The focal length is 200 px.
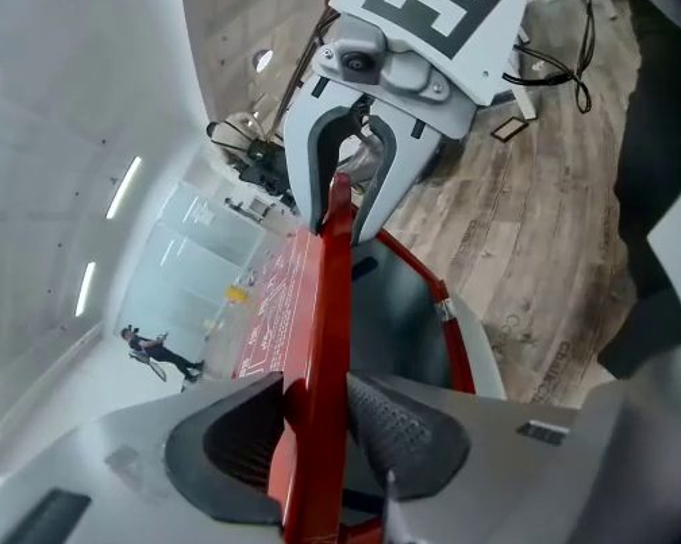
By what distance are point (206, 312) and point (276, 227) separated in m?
2.853

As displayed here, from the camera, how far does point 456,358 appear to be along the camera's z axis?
0.912 feet

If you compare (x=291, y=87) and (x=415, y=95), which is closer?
(x=415, y=95)

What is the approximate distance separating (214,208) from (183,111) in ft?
7.229

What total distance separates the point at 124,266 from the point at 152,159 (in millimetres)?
2591

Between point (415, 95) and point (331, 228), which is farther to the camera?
point (331, 228)

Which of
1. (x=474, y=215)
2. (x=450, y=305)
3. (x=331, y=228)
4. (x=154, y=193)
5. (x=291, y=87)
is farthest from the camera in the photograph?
(x=154, y=193)

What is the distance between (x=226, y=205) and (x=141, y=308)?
3.393 metres

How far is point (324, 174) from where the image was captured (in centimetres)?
14.7

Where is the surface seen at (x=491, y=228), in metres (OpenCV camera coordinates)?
(0.528, -0.149, 0.637)

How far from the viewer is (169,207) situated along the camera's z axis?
11.647 feet

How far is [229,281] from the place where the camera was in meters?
4.453

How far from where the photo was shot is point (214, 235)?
4.130 metres

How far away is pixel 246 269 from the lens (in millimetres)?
4151

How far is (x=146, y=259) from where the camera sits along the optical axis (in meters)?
3.513

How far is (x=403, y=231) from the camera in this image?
99.6cm

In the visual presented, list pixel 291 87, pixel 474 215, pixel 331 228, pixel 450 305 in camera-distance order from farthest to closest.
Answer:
pixel 291 87, pixel 474 215, pixel 450 305, pixel 331 228

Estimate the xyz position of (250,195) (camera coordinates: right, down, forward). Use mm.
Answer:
(-2451, -2165, 5111)

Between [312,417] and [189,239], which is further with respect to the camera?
[189,239]

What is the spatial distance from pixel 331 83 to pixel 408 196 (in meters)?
1.097

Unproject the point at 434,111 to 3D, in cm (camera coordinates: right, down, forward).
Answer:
(5.8, -9.5, 10.0)

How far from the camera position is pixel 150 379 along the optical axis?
10.811ft

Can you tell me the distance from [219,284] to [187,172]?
2768 mm
